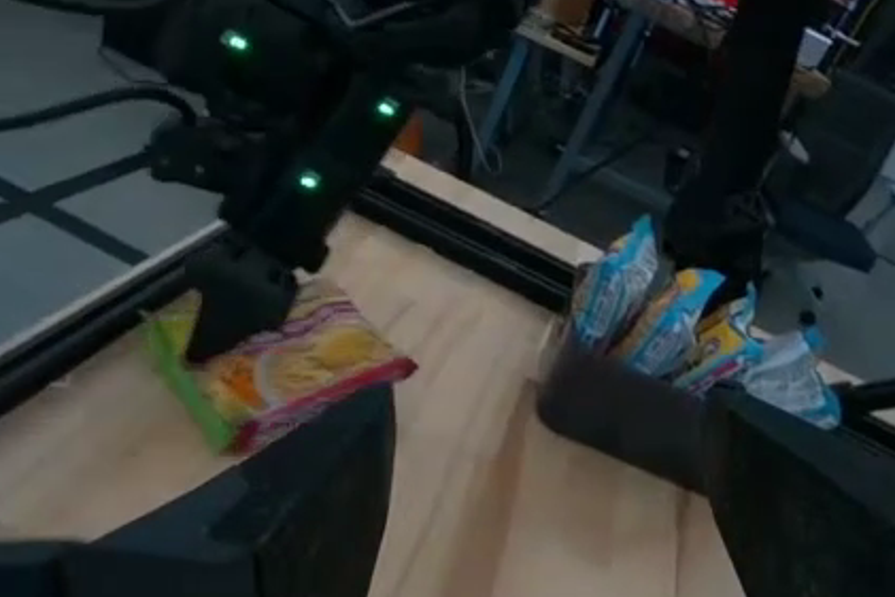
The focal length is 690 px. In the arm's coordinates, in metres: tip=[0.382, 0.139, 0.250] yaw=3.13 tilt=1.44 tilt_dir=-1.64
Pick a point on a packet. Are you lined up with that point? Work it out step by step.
Packet: pixel (653, 347)
Where the gripper would land if lowered straight down: below the image
Gap right in the image ≈ 0.158 m
Gap up in the image ≈ 0.321 m
Image right, in the arm's axes = (cos(yaw), sin(yaw)) = (cos(3.13), sin(3.13)) = (-1.000, 0.012)
Image up, in the arm's axes = (-sin(yaw), cos(yaw)) = (-0.012, -1.000)
Move = gap right × image right + gap up × image up = 0.158 × (-1.000, 0.012) + 0.321 × (-0.012, -1.000) = (-0.162, -0.319) m
Target = tip + move = (0.382, 0.139) + (-0.162, -0.319) = (0.220, -0.180) m
Distance to move = √((-0.162)² + (-0.319)²) = 0.358 m
Lined up (within 0.02 m)? 0.358 ≥ 0.02, so no
